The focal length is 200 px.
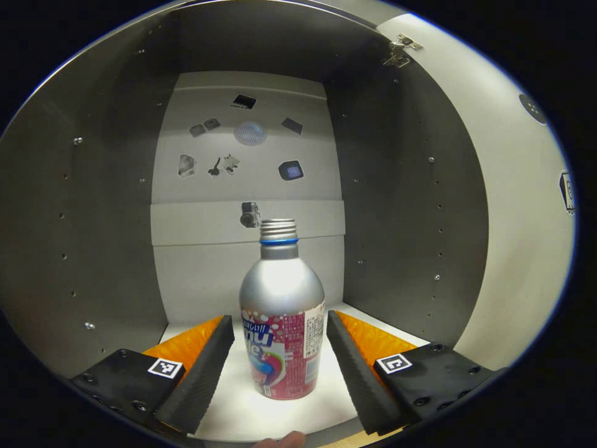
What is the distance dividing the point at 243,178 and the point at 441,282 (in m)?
0.356

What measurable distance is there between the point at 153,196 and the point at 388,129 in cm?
40.5

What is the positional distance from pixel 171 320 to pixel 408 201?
17.69 inches

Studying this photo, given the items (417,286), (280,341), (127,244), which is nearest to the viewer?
(280,341)

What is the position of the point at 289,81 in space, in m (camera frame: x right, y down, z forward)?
(-0.011, -0.398, 0.376)

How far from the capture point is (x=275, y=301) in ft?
0.364

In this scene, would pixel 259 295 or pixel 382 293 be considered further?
pixel 382 293

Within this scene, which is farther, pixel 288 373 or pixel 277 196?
pixel 277 196

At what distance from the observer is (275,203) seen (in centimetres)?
35.2

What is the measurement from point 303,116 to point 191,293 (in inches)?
18.19

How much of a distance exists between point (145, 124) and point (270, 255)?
30.2cm

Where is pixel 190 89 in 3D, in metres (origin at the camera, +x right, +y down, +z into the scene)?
(-0.221, -0.333, 0.288)

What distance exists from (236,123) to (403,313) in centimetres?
47.5

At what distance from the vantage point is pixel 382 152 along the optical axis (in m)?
0.285

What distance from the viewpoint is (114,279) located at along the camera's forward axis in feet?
0.448

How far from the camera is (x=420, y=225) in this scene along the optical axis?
232 millimetres

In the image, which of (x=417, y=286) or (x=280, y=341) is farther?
(x=417, y=286)

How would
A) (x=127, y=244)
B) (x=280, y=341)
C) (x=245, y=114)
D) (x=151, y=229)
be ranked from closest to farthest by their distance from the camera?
(x=280, y=341) < (x=127, y=244) < (x=151, y=229) < (x=245, y=114)

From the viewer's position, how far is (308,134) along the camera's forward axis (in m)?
0.389

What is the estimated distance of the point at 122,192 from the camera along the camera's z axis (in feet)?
0.560

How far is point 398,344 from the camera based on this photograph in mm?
84

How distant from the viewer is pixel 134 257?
0.642 ft

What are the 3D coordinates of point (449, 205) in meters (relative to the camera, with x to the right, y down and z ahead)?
(0.179, -0.025, 0.185)
